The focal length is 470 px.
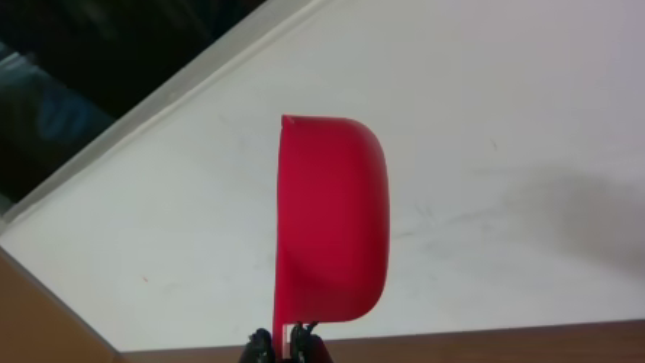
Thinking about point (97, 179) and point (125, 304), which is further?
point (125, 304)

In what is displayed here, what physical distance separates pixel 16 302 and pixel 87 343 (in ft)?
0.56

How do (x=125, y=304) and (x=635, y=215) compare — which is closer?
(x=635, y=215)

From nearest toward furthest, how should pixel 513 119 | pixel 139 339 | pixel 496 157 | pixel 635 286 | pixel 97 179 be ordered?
pixel 513 119, pixel 496 157, pixel 635 286, pixel 97 179, pixel 139 339

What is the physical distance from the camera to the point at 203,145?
47.9 centimetres

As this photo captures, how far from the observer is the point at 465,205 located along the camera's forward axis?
1.336 feet

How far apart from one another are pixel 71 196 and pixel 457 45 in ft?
1.85

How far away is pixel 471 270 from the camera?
0.45 m

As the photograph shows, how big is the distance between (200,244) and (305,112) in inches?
10.72

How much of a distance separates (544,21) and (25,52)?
803 mm

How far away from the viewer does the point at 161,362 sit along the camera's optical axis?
834 millimetres

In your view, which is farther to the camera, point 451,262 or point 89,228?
point 89,228

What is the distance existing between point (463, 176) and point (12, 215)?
82.0cm

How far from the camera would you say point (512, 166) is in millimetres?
371

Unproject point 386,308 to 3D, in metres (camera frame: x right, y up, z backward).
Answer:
(0.070, -0.142, -0.530)

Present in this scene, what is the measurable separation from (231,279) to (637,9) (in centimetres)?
49.8

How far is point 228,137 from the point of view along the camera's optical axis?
0.46 meters

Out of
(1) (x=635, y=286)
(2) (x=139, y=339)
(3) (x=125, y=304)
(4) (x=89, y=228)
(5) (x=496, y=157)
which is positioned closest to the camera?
(5) (x=496, y=157)

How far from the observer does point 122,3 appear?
1216 mm

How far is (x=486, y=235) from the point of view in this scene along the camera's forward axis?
1.375ft

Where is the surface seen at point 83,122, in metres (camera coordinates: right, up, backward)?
(-0.404, 0.100, -0.761)

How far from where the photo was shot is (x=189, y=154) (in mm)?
496

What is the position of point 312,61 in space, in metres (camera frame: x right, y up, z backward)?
(-0.009, 0.094, -0.377)
